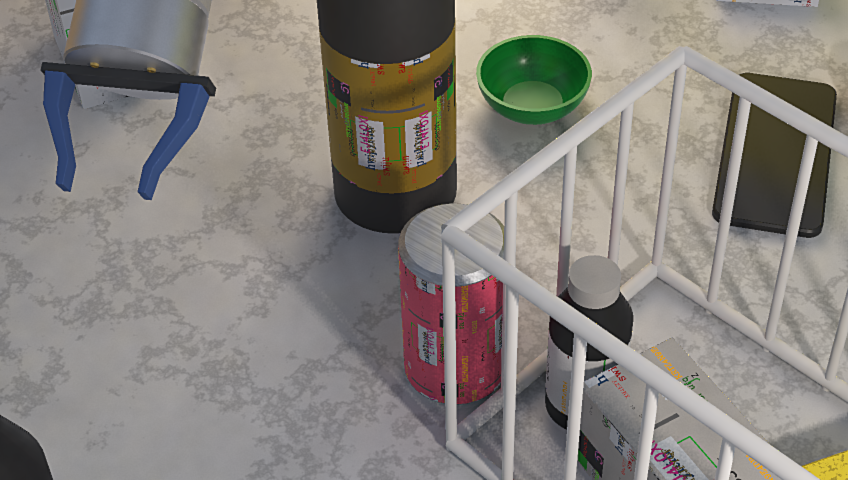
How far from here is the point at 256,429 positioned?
0.995 metres

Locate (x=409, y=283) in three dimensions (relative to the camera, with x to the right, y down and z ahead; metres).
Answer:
(-0.009, 0.026, 0.934)

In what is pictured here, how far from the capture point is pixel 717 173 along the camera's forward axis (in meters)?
1.139

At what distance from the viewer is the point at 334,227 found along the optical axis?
43.76 inches

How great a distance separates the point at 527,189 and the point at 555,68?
119mm

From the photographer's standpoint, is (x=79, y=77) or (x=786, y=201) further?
(x=786, y=201)

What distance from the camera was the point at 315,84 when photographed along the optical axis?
3.984 feet

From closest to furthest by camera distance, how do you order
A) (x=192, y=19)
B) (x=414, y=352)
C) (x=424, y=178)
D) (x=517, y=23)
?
(x=192, y=19), (x=414, y=352), (x=424, y=178), (x=517, y=23)

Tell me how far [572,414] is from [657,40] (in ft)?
1.574

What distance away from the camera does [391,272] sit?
1.082 m

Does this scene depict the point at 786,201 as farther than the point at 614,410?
Yes

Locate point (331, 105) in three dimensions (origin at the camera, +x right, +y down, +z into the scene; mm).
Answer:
(-61, -89, 1048)

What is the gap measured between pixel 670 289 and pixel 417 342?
19.7cm

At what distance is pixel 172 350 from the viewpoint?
1.039 metres

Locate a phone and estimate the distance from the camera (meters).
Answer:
(777, 159), 1.136 meters

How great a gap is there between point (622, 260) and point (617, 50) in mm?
220

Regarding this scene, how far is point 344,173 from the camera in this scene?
1.084 m

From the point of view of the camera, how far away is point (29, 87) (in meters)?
1.219
